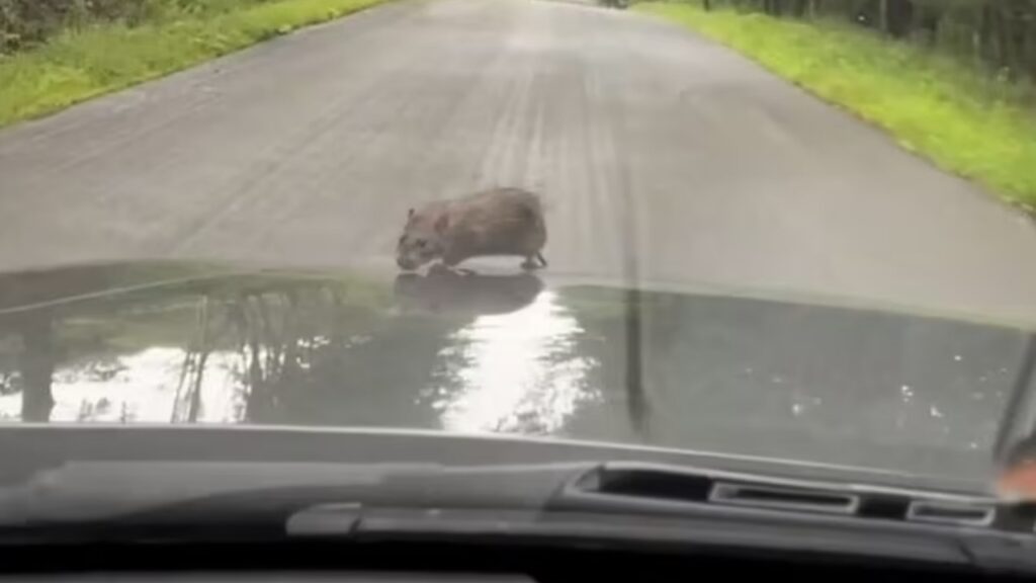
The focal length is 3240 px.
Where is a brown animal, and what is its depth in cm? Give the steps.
Pixel: (475, 230)
Opposite edges: (399, 240), (543, 221)
Span in the image = √((543 − 399)² + (240 − 221)²) = 145 px
Real span ≈ 19.0 cm
Distance from the camera = focal length × real span ÷ span in the image = 3240 × 19.0 ÷ 145 = 424.6 cm
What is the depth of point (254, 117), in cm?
493.9
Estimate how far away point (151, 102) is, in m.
4.875
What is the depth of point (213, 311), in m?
3.313
